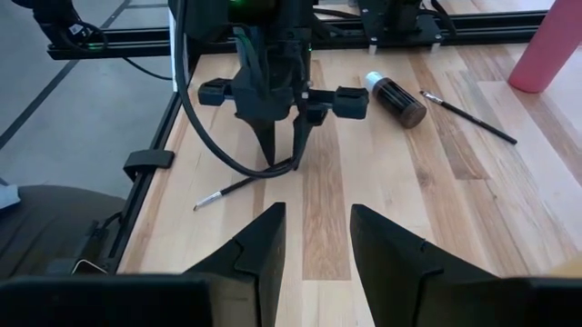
Query: Is the gripper pointing at the brush at column 238, row 187 tightly enough, meaning within 0.05m? (yes/no)
Result: no
Query: Please estimate how far the brush at column 238, row 187 lies ahead of the gripper tips along its pointing axis.
Result: approximately 0.221m
